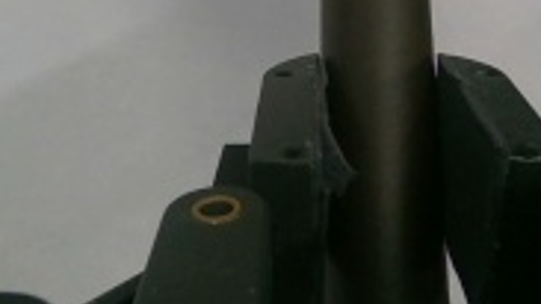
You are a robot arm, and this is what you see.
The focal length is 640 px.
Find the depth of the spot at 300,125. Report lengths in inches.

3.0 in

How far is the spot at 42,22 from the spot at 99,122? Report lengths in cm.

3.1 cm

